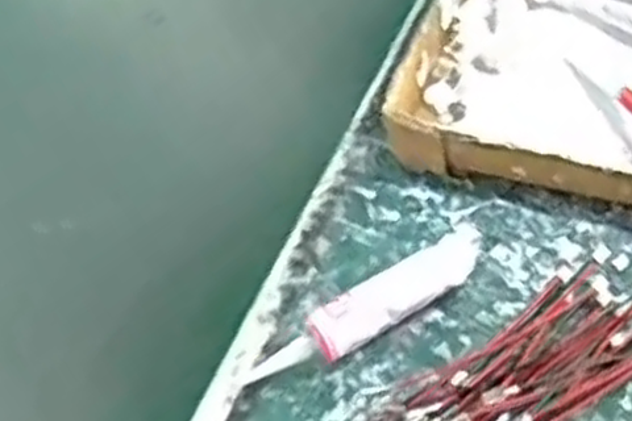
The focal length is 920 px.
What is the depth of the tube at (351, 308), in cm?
46.2
